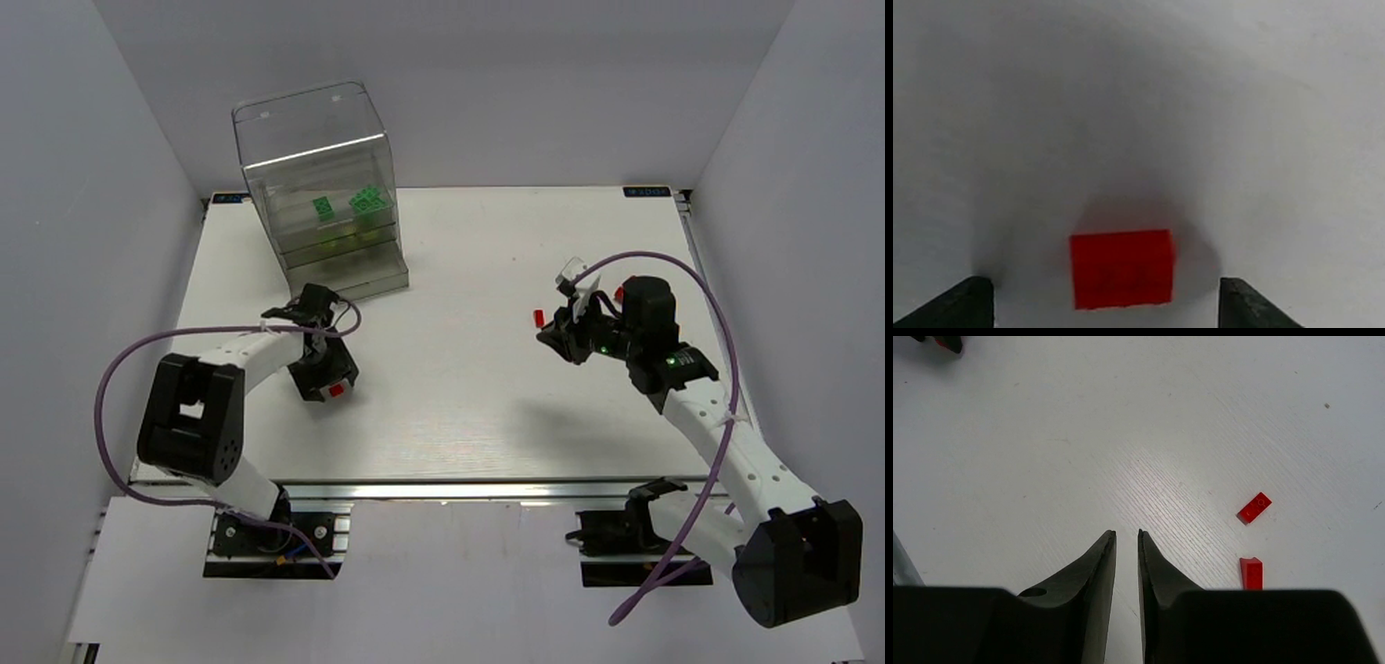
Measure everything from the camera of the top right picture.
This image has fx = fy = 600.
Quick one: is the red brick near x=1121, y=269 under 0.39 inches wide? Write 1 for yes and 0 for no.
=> 0
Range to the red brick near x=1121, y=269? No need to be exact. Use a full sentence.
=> Seen from the camera, the red brick near x=1121, y=269 lies at a depth of 0.14 meters.
